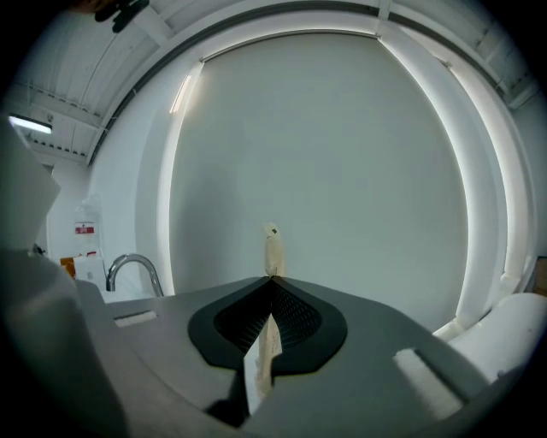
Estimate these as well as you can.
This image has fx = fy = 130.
<question>I'm trying to figure out if the point at (230, 136) or the point at (318, 152) is closer to the camera. Which?</question>
<answer>the point at (318, 152)</answer>
<question>I'm trying to figure out if the point at (323, 226) or the point at (220, 150) is closer to the camera. Which?</question>
<answer>the point at (323, 226)</answer>
<question>The point at (380, 205) — depth? Answer in centimeters. Spell it out.</question>
<answer>thirty-six centimetres</answer>
